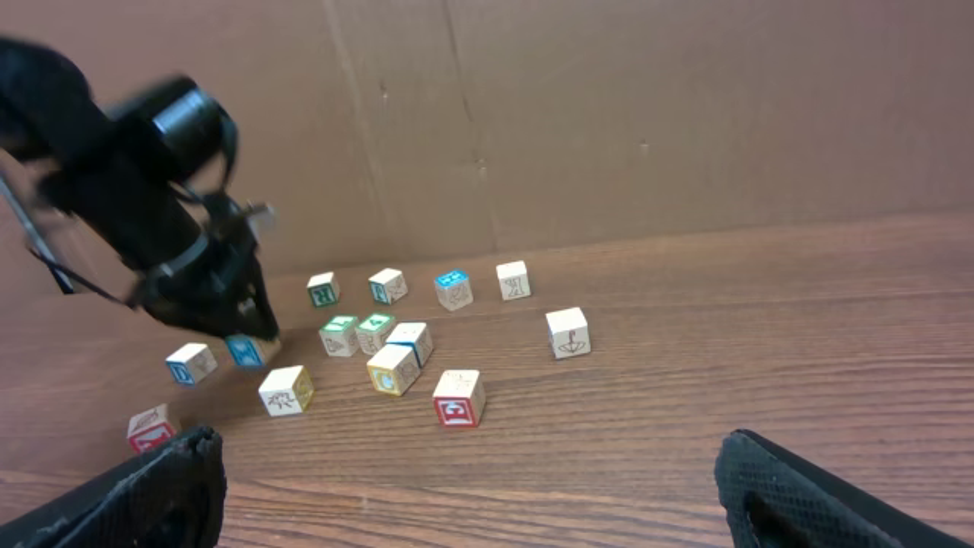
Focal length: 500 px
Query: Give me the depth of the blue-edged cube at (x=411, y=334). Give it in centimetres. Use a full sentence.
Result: The blue-edged cube at (x=411, y=334) is at a depth of 45.0 cm.
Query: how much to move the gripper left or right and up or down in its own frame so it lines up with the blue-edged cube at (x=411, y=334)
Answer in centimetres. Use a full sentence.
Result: The in-plane displacement from the gripper axis to the blue-edged cube at (x=411, y=334) amounts to 6.7 cm left and 16.7 cm down.
